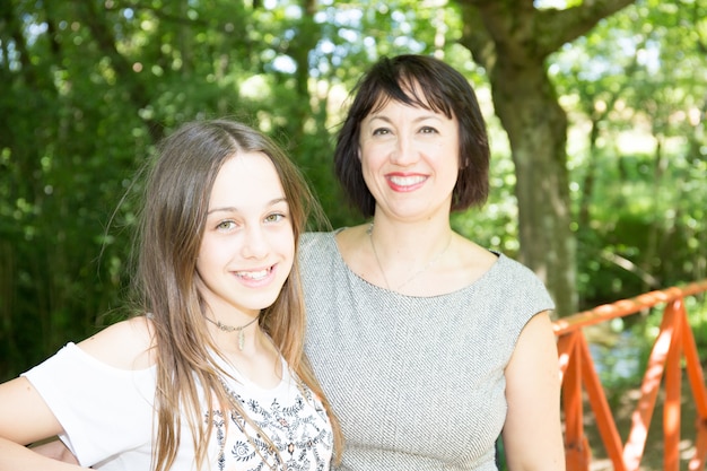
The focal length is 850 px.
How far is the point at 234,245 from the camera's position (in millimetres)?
1682

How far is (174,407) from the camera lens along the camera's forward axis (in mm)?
1574

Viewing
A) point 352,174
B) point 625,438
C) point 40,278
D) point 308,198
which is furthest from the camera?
point 40,278

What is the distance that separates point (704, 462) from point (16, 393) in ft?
10.0

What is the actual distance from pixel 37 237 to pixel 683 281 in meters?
6.63

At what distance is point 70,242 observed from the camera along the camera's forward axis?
6.83m

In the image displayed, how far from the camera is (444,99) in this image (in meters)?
2.19

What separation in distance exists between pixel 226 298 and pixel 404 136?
709 millimetres

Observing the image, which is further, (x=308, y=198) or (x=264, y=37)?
(x=264, y=37)

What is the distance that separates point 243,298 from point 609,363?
5.94 meters

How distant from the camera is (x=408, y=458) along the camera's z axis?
2086mm

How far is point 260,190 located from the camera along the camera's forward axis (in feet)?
5.64

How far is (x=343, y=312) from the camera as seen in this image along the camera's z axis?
2.21m

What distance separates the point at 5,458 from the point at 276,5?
6635 millimetres

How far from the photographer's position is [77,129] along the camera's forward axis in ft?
22.0

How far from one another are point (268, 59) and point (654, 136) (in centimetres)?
408

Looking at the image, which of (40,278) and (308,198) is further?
(40,278)

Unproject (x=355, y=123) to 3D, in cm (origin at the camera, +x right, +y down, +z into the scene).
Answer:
(0, -31, 239)

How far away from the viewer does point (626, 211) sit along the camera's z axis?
9.31 metres

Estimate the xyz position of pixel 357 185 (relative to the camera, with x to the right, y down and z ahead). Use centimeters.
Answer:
(1, -15, 260)

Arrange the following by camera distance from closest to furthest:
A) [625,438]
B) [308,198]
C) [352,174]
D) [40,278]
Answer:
1. [308,198]
2. [352,174]
3. [625,438]
4. [40,278]

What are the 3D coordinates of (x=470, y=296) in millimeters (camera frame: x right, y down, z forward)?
(306, 159, 2219)

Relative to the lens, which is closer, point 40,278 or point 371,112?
point 371,112
